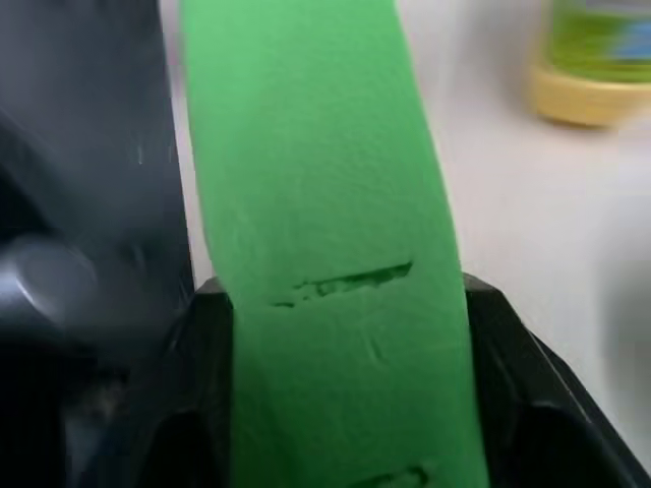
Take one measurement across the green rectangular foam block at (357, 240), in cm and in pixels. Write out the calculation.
Actual span ≈ 4.4 cm
Endpoints: (210, 258), (454, 229)
Apparent span = √((454 − 210)² + (258 − 229)²) = 246 px
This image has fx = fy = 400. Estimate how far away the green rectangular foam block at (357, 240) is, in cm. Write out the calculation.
Depth = focal length × actual span ÷ apparent span = 400 × 4.4 ÷ 246 = 7.2 cm
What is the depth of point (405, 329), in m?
0.066
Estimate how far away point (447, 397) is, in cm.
6.6
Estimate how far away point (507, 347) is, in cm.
6.4
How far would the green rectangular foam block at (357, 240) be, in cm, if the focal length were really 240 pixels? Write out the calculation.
Depth = focal length × actual span ÷ apparent span = 240 × 4.4 ÷ 246 = 4.3 cm
